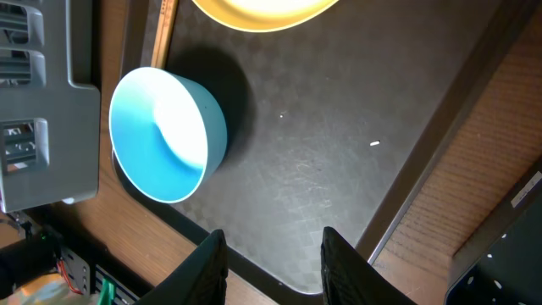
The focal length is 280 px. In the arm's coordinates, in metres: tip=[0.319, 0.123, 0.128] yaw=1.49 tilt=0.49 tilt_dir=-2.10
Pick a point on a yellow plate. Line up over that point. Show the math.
Yellow plate: pixel (247, 15)
Where the gripper would land: (345, 160)
Offset right in the image ≈ -0.082 m
Offset up in the image ≈ 0.113 m
Image right, in the arm's axes = (cos(yaw), sin(yaw)) = (cos(1.49), sin(1.49)) = (0.081, 0.997)
Image up, in the arm's axes = (-sin(yaw), cos(yaw)) = (-0.997, 0.081)
Move = offset right × image right + offset up × image up = -0.082 × (0.081, 0.997) + 0.113 × (-0.997, 0.081) = (-0.119, -0.073) m
Goal = tip + move = (0.319, 0.123) + (-0.119, -0.073) = (0.200, 0.050) m
Distance to move = √((-0.119)² + (-0.073)²) = 0.140 m
Lined up before moving (within 0.02 m)? 0.140 ≥ 0.02, so no
